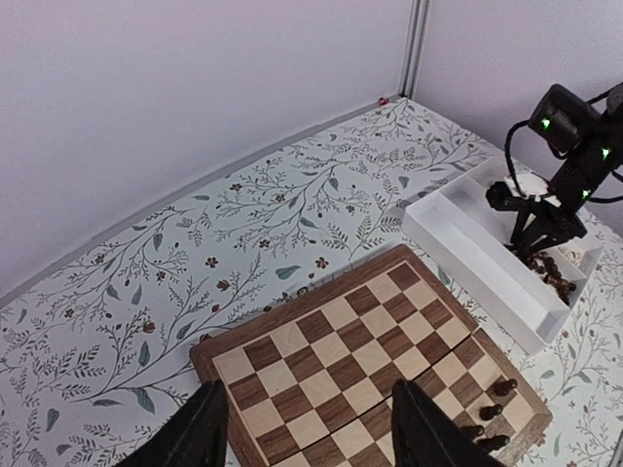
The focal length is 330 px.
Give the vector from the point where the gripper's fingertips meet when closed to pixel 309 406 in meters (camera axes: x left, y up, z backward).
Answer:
(0.000, -0.113, -0.185)

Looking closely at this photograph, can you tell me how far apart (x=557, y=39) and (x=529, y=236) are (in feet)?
1.371

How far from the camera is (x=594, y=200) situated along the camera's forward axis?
33.4 cm

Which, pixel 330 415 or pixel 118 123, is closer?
pixel 330 415

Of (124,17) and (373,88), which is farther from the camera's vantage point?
(373,88)

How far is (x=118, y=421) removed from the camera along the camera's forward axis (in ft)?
0.892

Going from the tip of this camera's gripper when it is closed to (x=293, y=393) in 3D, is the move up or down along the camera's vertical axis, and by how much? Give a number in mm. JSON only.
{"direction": "down", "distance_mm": 103}

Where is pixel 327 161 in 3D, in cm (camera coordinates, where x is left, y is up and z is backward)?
(-3.2, 11.4, -55.8)

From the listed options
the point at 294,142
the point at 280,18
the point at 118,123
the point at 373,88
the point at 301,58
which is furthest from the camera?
the point at 373,88

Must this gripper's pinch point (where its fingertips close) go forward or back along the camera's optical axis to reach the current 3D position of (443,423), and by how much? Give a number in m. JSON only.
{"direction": "back", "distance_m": 0.028}

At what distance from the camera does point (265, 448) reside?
0.251 m

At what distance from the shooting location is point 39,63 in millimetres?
265

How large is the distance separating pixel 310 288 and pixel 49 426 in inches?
14.40

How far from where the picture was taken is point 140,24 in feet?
1.075

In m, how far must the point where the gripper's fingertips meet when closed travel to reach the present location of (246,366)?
0.234

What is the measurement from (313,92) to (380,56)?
0.201m

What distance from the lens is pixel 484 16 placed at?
53.2cm

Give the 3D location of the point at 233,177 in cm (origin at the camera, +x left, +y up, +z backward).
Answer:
(12.3, 8.4, -52.8)

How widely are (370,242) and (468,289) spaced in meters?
0.146

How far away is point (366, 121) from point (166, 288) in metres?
0.500

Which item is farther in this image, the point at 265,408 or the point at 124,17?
the point at 124,17

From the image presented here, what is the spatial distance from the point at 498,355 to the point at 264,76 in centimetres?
52.6

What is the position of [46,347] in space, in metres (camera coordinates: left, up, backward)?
(0.337, -0.153, -0.315)

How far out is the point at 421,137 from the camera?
0.624 m

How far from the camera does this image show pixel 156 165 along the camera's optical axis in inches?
18.67

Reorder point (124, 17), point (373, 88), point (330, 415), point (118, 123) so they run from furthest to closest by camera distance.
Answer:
point (373, 88) → point (118, 123) → point (124, 17) → point (330, 415)

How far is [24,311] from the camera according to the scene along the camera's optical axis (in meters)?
0.343
